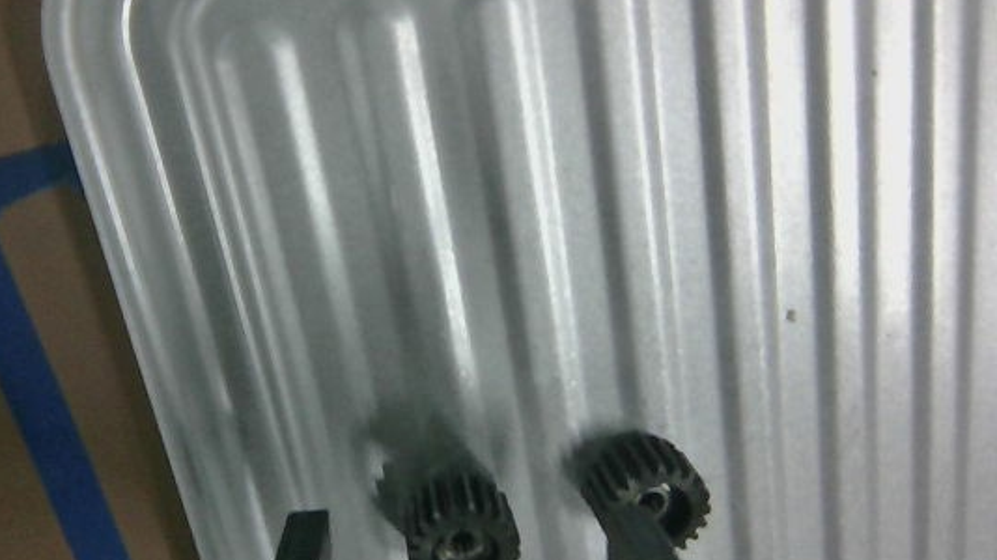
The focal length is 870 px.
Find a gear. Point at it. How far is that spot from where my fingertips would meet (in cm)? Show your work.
Where the fingertips would meet: at (467, 557), depth ≈ 16.0 cm
Gear: at (637, 469), depth ≈ 16.3 cm
Ahead = object depth − fingertip depth = 16.3 − 16.0 = 0.3 cm
Right of the fingertips ≈ 3.2 cm
Down from the fingertips ≈ -1.5 cm
Straight-line distance = √(ahead² + right² + down²) = √(0.3² + 3.2² + (-1.5)²) = 3.5 cm
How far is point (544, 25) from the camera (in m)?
0.15
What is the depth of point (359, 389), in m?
0.16
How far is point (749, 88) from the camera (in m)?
0.15
